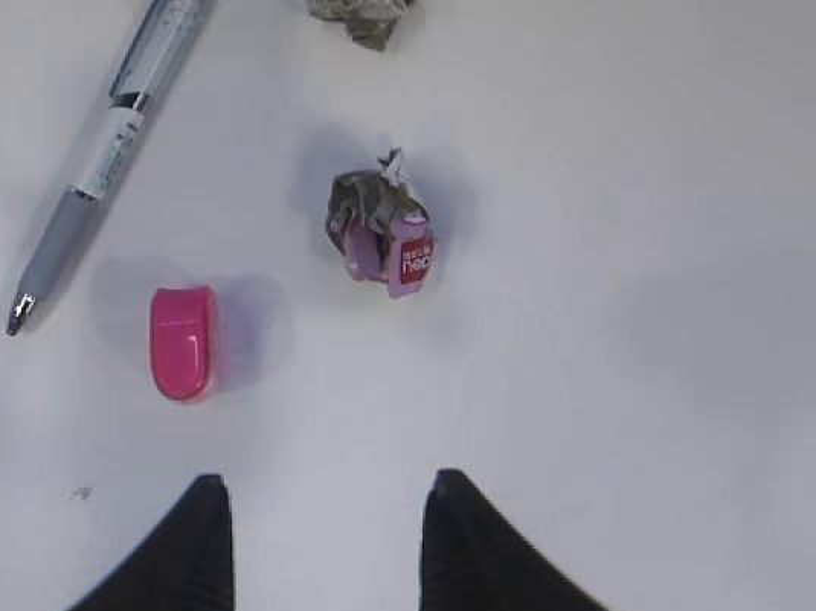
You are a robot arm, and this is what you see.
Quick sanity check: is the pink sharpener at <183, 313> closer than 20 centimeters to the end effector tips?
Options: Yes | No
Yes
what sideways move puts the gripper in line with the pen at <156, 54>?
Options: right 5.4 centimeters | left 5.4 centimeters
left 5.4 centimeters
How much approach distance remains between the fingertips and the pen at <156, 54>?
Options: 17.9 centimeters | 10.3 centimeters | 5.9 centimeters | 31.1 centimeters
17.9 centimeters
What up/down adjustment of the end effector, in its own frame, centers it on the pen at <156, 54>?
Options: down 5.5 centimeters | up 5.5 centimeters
up 5.5 centimeters
